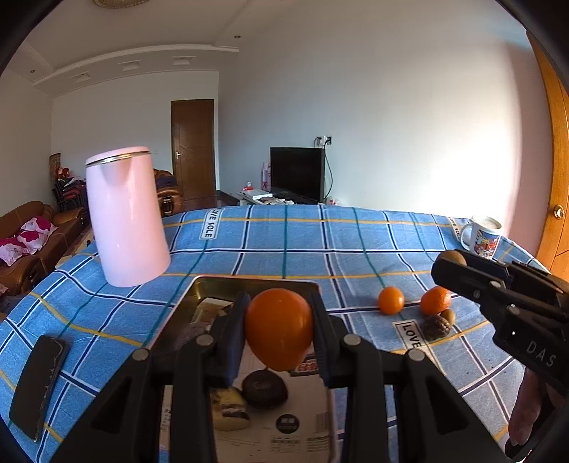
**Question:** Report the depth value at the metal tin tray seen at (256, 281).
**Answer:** About 0.250 metres.

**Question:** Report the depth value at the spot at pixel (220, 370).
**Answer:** About 0.066 metres.

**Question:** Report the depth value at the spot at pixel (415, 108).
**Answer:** About 0.944 metres.

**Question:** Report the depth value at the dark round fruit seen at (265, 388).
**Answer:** About 0.142 metres.

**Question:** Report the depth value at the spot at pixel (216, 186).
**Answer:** About 4.337 metres.

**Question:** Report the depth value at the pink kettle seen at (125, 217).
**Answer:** About 0.263 metres.

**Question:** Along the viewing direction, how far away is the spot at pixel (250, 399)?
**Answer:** About 0.135 metres.

